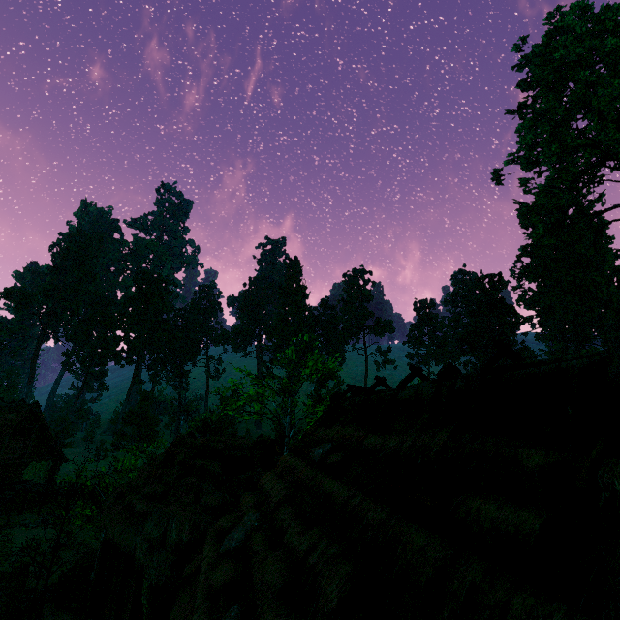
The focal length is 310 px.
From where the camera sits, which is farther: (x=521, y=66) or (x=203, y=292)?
(x=203, y=292)

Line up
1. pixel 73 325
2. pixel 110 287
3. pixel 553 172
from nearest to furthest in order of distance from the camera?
pixel 553 172, pixel 73 325, pixel 110 287

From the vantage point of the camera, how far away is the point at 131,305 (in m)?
51.9

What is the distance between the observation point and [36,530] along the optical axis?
62.2ft

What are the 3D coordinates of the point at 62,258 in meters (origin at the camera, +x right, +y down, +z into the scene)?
(-41.69, -8.73, 52.22)

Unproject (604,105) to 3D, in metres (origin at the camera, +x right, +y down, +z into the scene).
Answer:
(26.19, -18.25, 27.61)

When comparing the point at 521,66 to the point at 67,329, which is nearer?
the point at 521,66

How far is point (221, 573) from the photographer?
17.4 feet

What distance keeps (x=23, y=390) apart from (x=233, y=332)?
46759 millimetres

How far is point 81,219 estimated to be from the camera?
252 ft

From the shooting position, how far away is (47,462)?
2605cm

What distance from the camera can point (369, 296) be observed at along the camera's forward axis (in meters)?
57.3

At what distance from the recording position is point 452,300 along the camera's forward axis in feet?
183

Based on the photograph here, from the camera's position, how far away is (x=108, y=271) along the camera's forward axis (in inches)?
2734

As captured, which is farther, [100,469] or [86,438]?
[86,438]

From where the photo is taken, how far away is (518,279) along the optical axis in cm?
4553

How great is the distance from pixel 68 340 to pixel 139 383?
12403mm

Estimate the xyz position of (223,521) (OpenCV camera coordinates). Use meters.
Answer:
(-2.24, 5.46, 8.00)

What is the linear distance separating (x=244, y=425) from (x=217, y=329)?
20095 millimetres

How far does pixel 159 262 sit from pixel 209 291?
609 inches

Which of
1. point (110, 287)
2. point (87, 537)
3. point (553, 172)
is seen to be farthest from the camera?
point (110, 287)

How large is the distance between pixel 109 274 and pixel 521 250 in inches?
3174

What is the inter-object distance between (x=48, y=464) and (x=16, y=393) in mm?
43968
